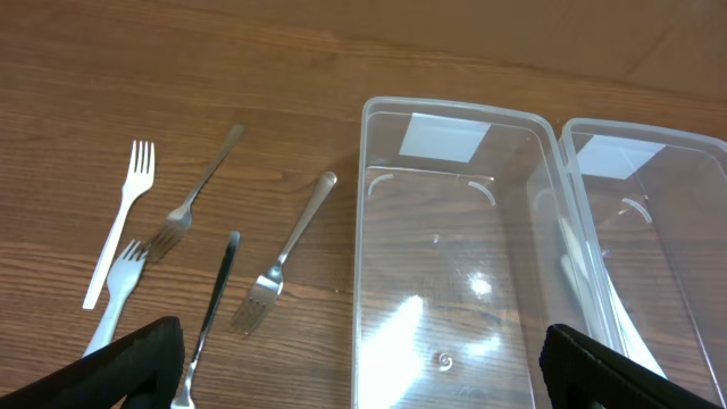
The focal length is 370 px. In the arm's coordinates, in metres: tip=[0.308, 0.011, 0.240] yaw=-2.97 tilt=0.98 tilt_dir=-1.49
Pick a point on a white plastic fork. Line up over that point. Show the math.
White plastic fork: at (140, 176)
Spot straight below the gripper: (323, 390)
Offset right in the image: about -0.203 m
Offset up in the image: about 0.195 m
Image right, in the arm's axes = (cos(yaw), sin(yaw)) = (cos(-2.97), sin(-2.97)) = (-0.985, -0.171)
Image up, in the arm's axes = (-sin(yaw), cos(yaw)) = (0.171, -0.985)
Move = offset right * image right + offset up * image up = -0.203 * (-0.985, -0.171) + 0.195 * (0.171, -0.985) = (0.233, -0.157) m
Goal = tip + move = (0.308, 0.011) + (0.233, -0.157) = (0.541, -0.146) m
Length of the move = sqrt(0.233^2 + (-0.157)^2) = 0.281 m
Already lined up (within 0.02 m)? 0.281 >= 0.02, so no
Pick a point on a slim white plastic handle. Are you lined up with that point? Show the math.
Slim white plastic handle: at (111, 319)
Spot straight below the gripper: (323, 390)
Offset right in the image: about -0.183 m
Offset up in the image: about 0.050 m
Image right, in the arm's axes = (cos(yaw), sin(yaw)) = (cos(-2.97), sin(-2.97)) = (-0.985, -0.171)
Image up, in the arm's axes = (-sin(yaw), cos(yaw)) = (0.171, -0.985)
Move = offset right * image right + offset up * image up = -0.183 * (-0.985, -0.171) + 0.050 * (0.171, -0.985) = (0.189, -0.018) m
Goal = tip + move = (0.308, 0.011) + (0.189, -0.018) = (0.497, -0.007) m
Length of the move = sqrt(0.189^2 + (-0.018)^2) = 0.190 m
Lined up (within 0.02 m)? 0.190 >= 0.02, so no
